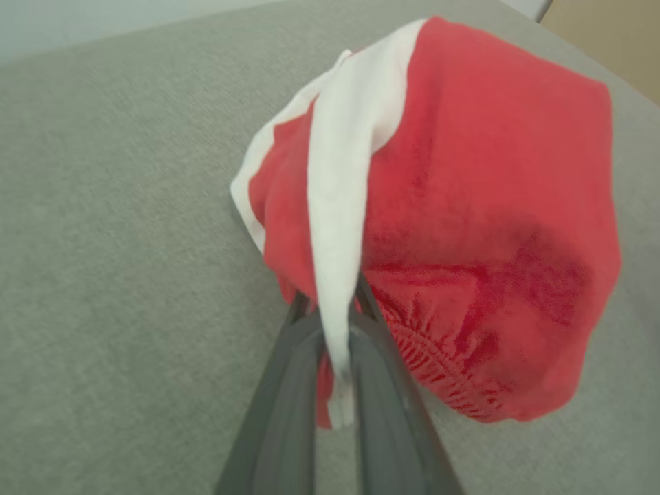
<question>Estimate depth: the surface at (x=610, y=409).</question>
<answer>I'd estimate 0.166m.</answer>
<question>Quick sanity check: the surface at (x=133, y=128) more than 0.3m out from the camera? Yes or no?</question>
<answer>No.</answer>
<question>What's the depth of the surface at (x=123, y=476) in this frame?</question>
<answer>Approximately 0.107m.</answer>
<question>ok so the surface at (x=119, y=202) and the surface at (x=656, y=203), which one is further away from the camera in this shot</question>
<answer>It's the surface at (x=656, y=203).</answer>
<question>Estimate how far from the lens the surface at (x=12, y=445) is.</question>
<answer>Approximately 0.104m.</answer>
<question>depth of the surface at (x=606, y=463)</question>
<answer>0.152m.</answer>
